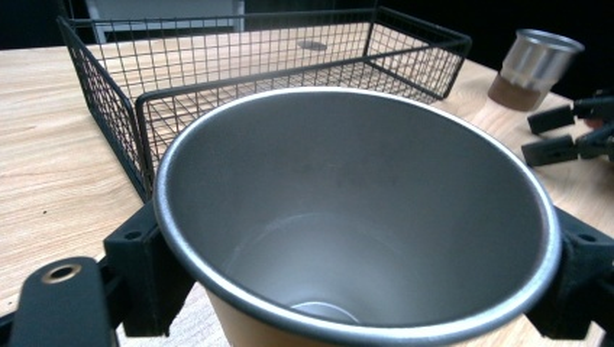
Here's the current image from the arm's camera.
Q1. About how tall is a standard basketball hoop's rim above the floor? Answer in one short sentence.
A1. A standard basketball rim is 10 feet, or about 3.05 metres, above the floor.

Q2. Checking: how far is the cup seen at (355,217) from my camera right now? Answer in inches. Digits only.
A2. 5.0

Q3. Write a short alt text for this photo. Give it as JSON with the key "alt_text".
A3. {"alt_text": "Close-up view into a metal container between black gripper fingers, with a wire basket and another metal cup on a table behind it."}

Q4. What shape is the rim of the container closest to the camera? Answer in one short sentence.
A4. The rim is round, looking like an oval from this angle.

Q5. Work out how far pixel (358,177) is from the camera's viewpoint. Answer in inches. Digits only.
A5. 4.7

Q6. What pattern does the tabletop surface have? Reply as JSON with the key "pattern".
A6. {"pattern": "wood grain"}

